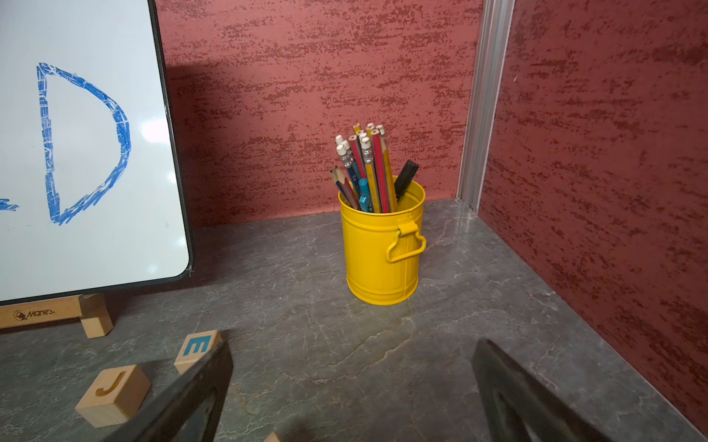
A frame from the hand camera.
The camera sees the surface at 82,205 at a depth of 26.1 centimeters.
The camera sees the surface at 433,251 at a depth of 35.8 centimeters.
The camera sees the surface at 246,282 at a depth of 33.6 centimeters.
